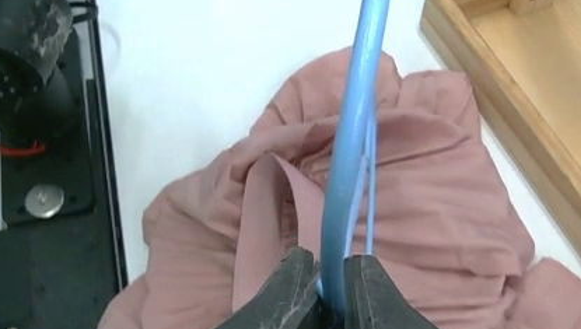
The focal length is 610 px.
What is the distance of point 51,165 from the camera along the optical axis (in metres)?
0.518

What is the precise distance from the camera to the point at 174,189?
474mm

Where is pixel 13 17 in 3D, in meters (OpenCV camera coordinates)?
(-0.185, -0.098, 0.426)

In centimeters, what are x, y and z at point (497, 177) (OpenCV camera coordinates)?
(16.0, 1.0, 45.4)

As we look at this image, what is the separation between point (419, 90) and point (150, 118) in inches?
9.42

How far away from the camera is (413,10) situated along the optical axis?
611 millimetres

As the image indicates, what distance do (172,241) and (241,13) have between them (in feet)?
0.864

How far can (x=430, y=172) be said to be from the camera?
421 mm

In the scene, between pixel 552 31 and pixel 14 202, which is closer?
pixel 14 202

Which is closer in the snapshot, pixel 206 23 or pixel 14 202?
pixel 14 202

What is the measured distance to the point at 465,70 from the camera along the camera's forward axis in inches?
21.42

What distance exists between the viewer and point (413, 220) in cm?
40.2

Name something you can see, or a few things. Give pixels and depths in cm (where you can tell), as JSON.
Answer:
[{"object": "skirt", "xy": [427, 209], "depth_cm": 40.4}, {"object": "hanger", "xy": [356, 109]}]

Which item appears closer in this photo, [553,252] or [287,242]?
[287,242]

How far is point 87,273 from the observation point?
0.475m

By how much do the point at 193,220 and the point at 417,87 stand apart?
0.230 meters

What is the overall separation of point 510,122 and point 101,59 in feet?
1.237

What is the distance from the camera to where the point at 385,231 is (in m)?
0.403
